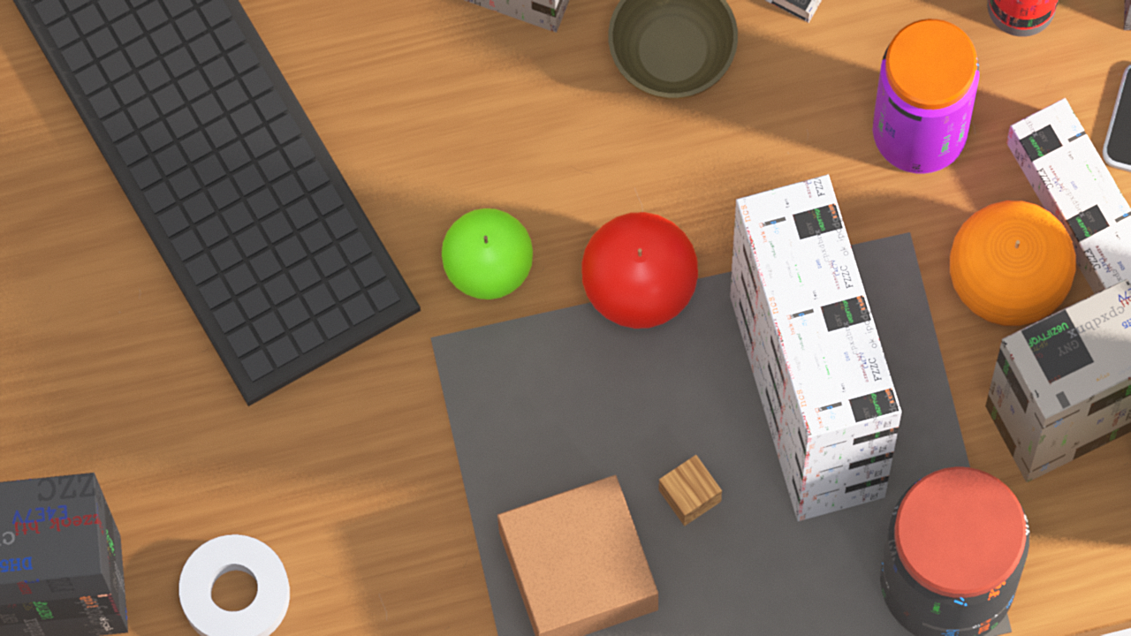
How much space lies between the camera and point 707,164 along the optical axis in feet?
11.120

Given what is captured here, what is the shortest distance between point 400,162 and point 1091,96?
1.515ft

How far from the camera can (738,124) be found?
3397 mm

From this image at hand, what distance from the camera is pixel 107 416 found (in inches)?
131.79

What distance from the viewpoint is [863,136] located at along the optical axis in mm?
3393

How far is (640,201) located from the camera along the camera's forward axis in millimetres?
3383

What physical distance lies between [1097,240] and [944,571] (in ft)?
0.946

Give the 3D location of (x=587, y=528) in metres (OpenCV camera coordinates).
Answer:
(0.014, 0.135, 3.268)

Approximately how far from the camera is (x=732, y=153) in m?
3.391

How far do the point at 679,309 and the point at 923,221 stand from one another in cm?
18.3

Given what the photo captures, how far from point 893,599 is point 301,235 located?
0.461 metres

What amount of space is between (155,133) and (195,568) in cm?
29.8

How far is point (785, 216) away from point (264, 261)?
0.394m

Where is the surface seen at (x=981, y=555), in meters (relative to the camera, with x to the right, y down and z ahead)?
(0.258, 0.147, 3.169)

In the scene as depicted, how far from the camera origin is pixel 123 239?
338.1 centimetres

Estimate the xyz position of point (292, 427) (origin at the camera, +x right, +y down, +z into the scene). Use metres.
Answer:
(-0.178, 0.071, 3.344)

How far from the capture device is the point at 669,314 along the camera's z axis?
3315mm

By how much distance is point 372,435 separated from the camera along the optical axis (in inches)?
131.55
